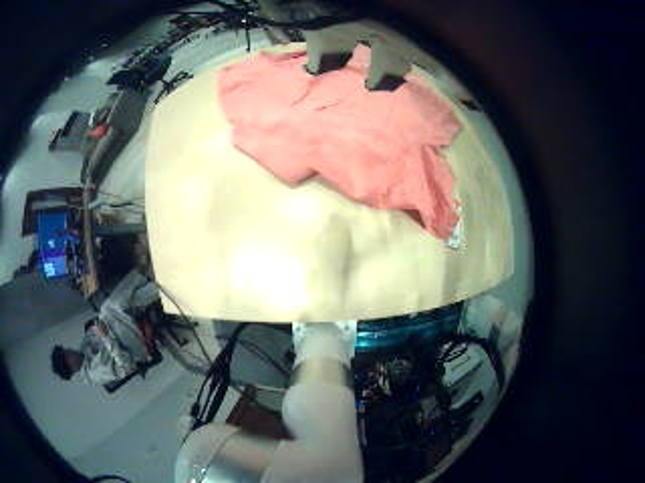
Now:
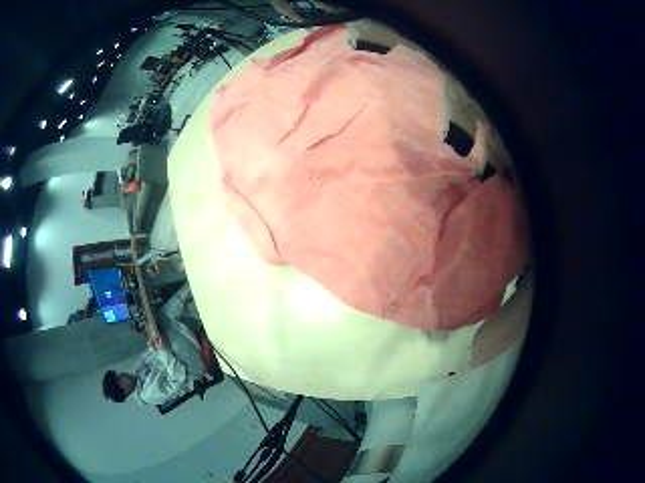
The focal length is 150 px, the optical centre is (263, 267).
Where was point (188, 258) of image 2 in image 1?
[153, 194]
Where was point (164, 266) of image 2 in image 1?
[108, 219]
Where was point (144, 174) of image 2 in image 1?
[114, 119]
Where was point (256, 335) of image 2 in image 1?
[208, 261]
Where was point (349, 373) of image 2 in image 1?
[283, 291]
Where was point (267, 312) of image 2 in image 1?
[222, 238]
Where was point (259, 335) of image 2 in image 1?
[210, 260]
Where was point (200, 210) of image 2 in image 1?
[180, 150]
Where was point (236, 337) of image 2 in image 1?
[188, 267]
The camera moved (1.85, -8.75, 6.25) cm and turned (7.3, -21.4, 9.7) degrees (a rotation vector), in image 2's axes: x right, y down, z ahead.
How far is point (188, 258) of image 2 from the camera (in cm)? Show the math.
In image 1: (153, 194)
Lens distortion: too large to triangulate
Estimated depth ≈ 38.2 cm
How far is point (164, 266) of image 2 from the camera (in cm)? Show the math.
In image 1: (108, 219)
Lens distortion: too large to triangulate
Estimated depth ≈ 237.2 cm
